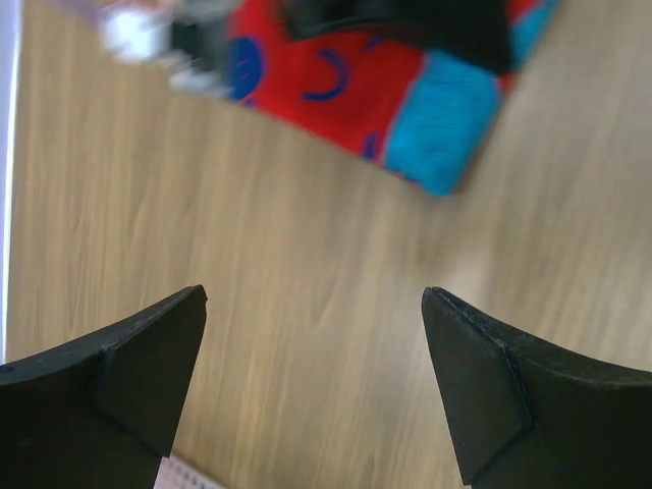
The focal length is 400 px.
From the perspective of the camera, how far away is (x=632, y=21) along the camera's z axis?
0.659 ft

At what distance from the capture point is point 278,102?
294 mm

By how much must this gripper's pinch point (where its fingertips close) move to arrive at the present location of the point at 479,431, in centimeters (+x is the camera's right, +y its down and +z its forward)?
(4.3, 2.9, -5.2)

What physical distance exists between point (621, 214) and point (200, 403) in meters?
0.358

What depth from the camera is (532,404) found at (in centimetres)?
7.2

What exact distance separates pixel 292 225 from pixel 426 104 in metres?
0.132

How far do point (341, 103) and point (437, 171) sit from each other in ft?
0.289

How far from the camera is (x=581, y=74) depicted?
21.2 cm

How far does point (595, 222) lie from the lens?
0.705 ft

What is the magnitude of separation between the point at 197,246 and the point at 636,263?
316 mm

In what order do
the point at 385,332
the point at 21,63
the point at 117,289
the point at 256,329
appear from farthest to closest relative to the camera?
the point at 21,63 > the point at 117,289 > the point at 256,329 > the point at 385,332

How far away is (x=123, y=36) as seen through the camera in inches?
6.53

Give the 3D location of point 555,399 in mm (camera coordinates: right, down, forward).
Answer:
(37, 24, 64)

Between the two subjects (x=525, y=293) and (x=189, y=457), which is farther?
(x=189, y=457)

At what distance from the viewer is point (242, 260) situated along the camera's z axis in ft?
1.089

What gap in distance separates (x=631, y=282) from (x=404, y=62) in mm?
179

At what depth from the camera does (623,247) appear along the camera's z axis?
210 millimetres

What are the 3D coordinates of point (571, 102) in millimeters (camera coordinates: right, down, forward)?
(132, -81, 216)

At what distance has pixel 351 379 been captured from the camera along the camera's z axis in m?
0.293

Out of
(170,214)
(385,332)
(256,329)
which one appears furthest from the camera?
(170,214)

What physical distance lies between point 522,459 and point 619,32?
22.9cm

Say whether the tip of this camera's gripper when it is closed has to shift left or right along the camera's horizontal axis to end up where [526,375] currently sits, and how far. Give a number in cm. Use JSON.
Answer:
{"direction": "right", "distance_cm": 4.3}

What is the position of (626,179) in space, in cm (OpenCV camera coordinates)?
(15.6, -3.7, 20.7)

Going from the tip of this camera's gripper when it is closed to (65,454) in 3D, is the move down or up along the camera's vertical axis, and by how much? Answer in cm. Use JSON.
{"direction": "down", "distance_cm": 2.1}

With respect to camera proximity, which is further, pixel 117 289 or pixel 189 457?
pixel 117 289

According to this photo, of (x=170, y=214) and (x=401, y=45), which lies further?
(x=170, y=214)

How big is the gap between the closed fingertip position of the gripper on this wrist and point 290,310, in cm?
16.9
